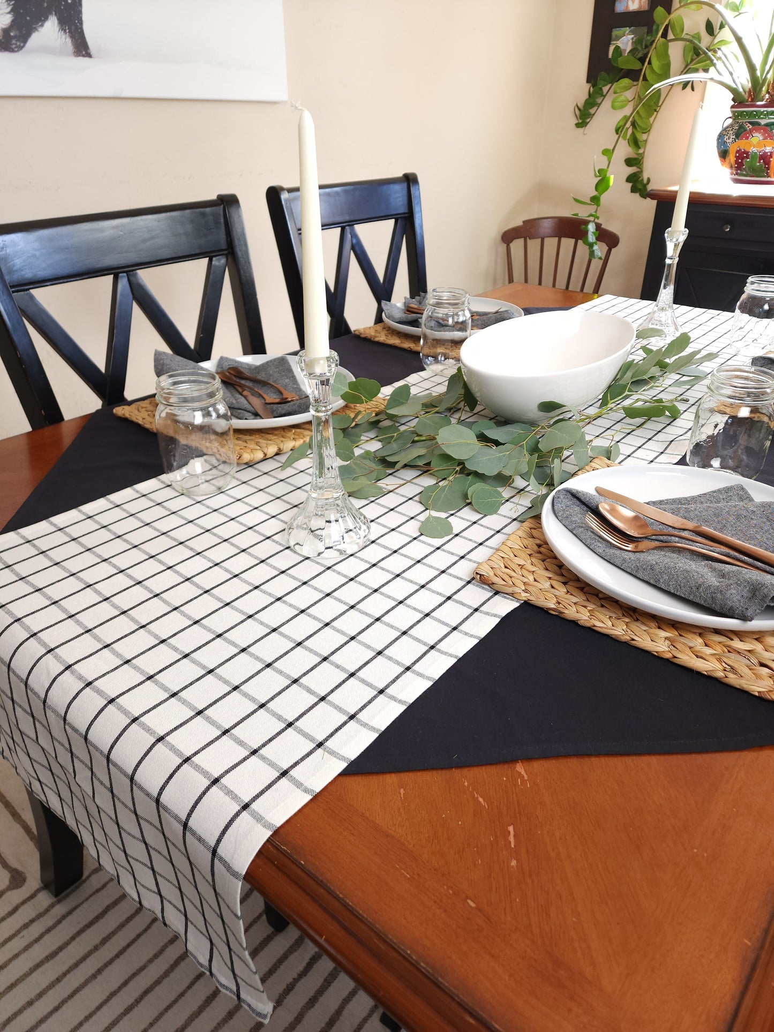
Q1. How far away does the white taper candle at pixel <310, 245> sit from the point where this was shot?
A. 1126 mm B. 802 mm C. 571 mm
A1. B. 802 mm

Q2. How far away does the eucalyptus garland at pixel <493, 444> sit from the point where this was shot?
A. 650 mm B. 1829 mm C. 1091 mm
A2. C. 1091 mm

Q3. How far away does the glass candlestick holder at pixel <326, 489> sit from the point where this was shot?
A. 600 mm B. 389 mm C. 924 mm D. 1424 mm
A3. C. 924 mm

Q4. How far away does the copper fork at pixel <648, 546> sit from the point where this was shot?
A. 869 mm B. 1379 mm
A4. A. 869 mm

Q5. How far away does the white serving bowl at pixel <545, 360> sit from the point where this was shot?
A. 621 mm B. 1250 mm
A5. B. 1250 mm

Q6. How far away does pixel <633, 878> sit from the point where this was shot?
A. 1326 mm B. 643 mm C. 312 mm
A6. B. 643 mm

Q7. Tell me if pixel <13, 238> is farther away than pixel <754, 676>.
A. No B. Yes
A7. B. Yes

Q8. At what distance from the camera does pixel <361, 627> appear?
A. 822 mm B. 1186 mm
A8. A. 822 mm

